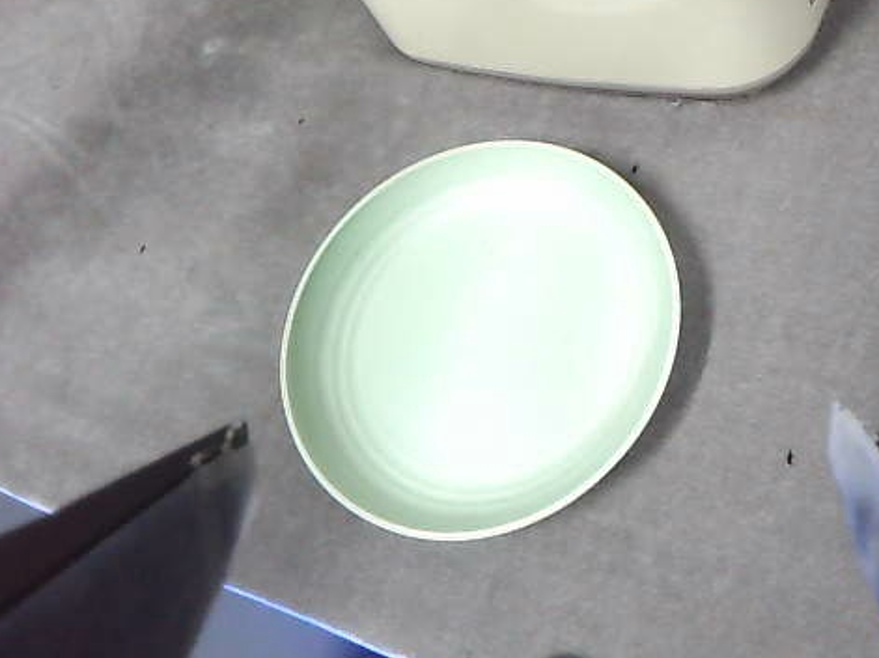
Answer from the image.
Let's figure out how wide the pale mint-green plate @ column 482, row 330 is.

198 mm

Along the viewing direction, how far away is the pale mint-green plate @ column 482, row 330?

417 mm

